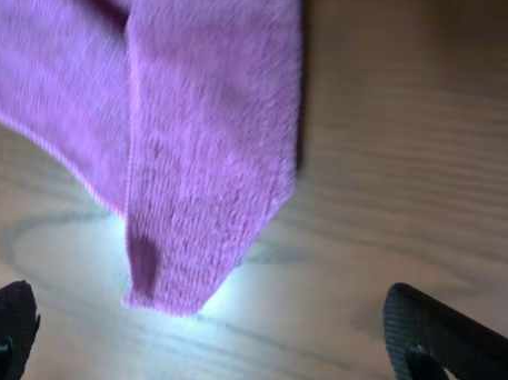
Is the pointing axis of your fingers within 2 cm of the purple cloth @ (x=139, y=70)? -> no
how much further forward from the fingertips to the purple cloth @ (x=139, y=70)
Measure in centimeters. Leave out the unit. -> 10.2
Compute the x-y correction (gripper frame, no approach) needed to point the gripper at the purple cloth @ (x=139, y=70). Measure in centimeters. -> left: 3.1, up: 4.7
